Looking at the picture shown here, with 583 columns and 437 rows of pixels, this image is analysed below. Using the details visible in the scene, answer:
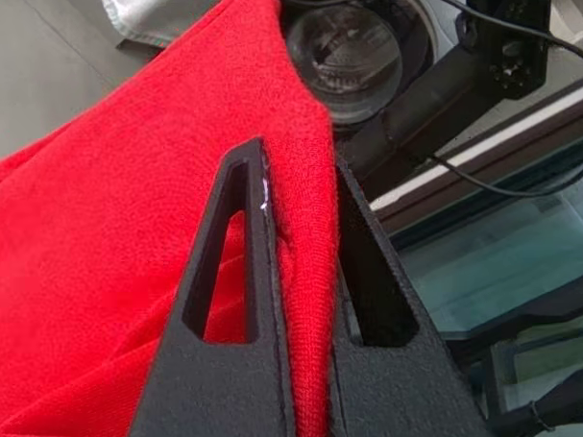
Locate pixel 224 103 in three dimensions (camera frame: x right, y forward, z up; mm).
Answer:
(-19, 176, 33)

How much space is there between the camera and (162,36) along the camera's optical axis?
986mm

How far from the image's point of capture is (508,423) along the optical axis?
0.402 meters

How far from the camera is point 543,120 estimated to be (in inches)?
63.60

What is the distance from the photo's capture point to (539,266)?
1.783 metres

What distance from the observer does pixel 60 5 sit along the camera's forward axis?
1.489 meters

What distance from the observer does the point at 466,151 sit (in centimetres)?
172.6

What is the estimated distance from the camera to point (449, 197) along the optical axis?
5.773ft

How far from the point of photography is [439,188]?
5.848 ft

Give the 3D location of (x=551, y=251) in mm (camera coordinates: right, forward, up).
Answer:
(699, 1776, -85)

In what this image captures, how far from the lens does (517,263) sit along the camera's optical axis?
1810 mm
